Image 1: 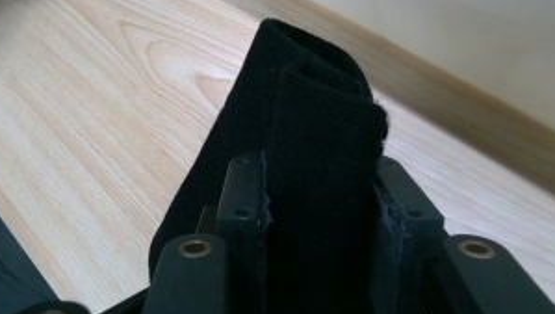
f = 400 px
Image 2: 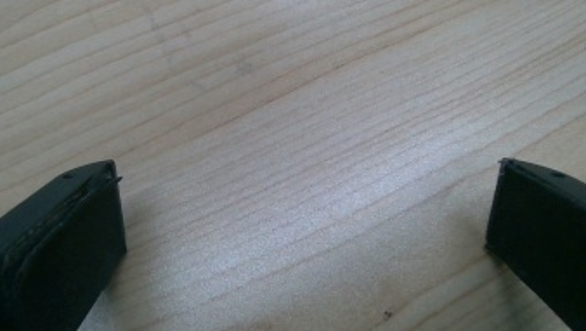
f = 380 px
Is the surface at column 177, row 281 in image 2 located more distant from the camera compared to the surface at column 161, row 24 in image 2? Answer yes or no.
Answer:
No
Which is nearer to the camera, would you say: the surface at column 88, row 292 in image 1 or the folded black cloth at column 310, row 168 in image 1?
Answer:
The folded black cloth at column 310, row 168 in image 1
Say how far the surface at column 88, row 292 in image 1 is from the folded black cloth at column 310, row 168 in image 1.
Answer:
About 16.1 centimetres
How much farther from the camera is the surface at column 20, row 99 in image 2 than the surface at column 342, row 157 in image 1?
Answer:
3.4 centimetres
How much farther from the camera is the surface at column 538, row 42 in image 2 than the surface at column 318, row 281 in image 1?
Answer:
4.7 centimetres
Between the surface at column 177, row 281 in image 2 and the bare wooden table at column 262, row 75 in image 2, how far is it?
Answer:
About 6.6 centimetres
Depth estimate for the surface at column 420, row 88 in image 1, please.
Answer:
About 18.1 centimetres
